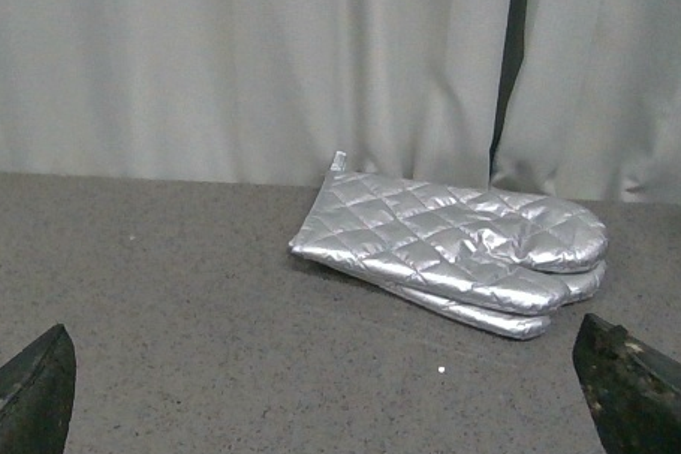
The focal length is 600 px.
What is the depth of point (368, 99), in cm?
59.5
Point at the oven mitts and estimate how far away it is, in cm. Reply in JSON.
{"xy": [458, 256], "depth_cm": 49.4}
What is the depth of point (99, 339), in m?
0.46
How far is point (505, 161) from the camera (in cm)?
61.6
